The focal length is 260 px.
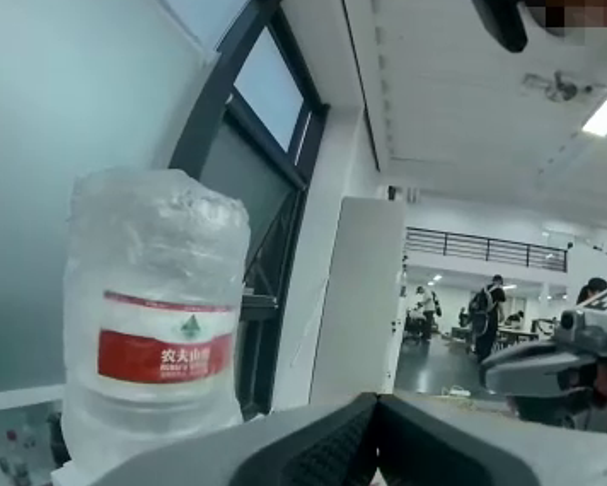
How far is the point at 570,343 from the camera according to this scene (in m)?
0.156

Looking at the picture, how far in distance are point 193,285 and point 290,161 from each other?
4.430ft

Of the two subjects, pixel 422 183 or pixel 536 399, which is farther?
pixel 422 183

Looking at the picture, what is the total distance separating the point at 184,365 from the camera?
0.311m

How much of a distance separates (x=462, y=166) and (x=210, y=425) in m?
3.245

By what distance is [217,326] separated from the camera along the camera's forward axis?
0.357 m

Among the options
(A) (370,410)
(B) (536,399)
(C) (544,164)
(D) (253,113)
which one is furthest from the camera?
(C) (544,164)

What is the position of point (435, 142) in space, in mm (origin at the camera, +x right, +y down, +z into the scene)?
(1326, -1105, 2416)

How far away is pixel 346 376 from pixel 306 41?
81.25 inches

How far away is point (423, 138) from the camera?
2437 mm

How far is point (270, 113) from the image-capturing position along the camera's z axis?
1575 mm

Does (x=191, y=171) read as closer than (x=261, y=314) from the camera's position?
Yes

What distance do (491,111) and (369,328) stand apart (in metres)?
2.079

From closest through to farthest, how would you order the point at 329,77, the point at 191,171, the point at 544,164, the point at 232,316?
the point at 232,316
the point at 191,171
the point at 329,77
the point at 544,164

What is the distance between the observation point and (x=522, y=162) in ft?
6.989

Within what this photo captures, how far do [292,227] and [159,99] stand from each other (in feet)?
3.549

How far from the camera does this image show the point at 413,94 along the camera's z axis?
1.932 meters

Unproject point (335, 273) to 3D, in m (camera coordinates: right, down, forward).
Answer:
(0.192, 0.191, 1.609)

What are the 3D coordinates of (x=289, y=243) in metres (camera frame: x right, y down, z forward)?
(-0.096, -0.001, 1.726)

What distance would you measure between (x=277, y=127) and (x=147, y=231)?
155.3cm

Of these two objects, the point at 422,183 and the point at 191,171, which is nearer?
the point at 191,171

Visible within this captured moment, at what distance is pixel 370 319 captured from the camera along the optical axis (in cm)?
144.7

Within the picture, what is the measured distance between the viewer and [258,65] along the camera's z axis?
1352 millimetres
